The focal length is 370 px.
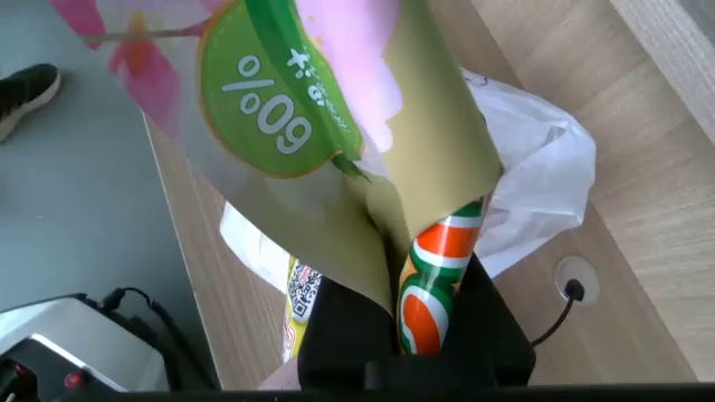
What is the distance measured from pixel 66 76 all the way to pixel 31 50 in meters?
0.131

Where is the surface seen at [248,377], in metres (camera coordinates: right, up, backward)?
(-0.102, -0.176, -0.351)

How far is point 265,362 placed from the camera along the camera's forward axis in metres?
0.356

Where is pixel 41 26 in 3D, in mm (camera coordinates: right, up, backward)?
(-926, 506, -1082)

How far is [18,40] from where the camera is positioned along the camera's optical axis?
1.061 meters

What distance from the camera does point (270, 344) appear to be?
36.1cm

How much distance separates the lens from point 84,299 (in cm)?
84.7

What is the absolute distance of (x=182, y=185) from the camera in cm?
39.5

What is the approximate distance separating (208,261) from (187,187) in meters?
0.086

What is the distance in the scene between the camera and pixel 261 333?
363mm

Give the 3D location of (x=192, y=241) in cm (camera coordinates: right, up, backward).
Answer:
(-16.9, -4.7, -38.1)

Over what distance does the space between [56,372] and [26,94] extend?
29.93 inches

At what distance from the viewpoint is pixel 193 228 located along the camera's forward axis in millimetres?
385

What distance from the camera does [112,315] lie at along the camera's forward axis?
863 mm

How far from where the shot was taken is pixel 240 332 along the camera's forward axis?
0.361 metres
